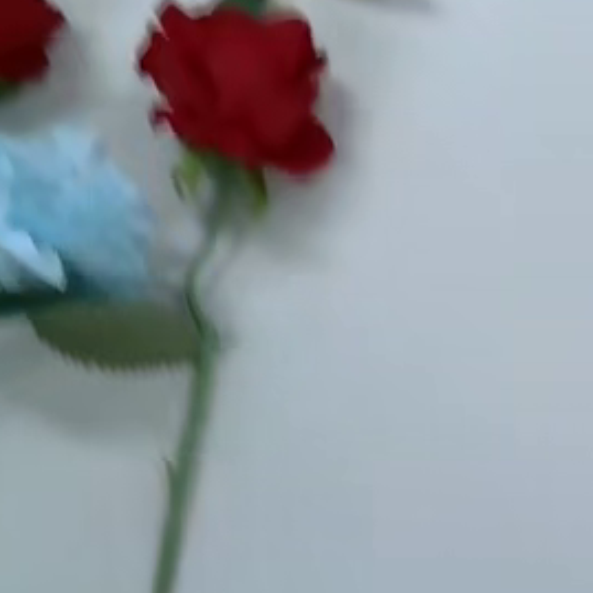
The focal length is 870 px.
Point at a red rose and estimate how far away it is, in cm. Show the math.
Pixel: (254, 93)
Edge pixels: (141, 71), (316, 99)
Span in pixels = √((316 − 141)² + (99 − 71)²) = 177 px
Actual span ≈ 7.7 cm
Distance from the camera = focal length × actual span ÷ span in pixels = 870 × 7.7 ÷ 177 = 37.8 cm
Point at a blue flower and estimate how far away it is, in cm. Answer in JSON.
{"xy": [60, 206], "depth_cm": 33.0}
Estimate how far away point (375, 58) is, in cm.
41.2
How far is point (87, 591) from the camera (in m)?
0.34
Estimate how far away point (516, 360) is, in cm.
34.0
